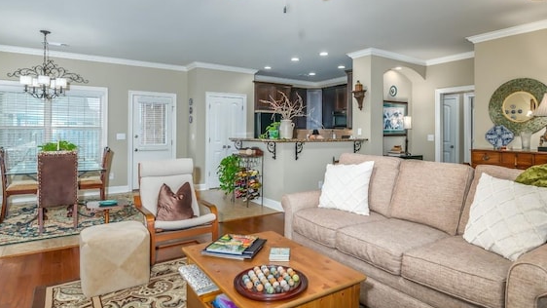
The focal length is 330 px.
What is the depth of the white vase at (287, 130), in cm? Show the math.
Endpoints: (286, 119), (286, 139)
True size ≈ 31.2 cm
Apparent size = 139 - 119 = 20 px
Depth = focal length · true size / apparent size = 330 · 31.2 / 20 = 514.8 cm
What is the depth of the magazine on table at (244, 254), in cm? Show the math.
Endpoints: (202, 252), (264, 245)
True size ≈ 37.7 cm
Apparent size = √((264 - 202)² + (252 - 245)²) = 62 px
Depth = focal length · true size / apparent size = 330 · 37.7 / 62 = 200.7 cm
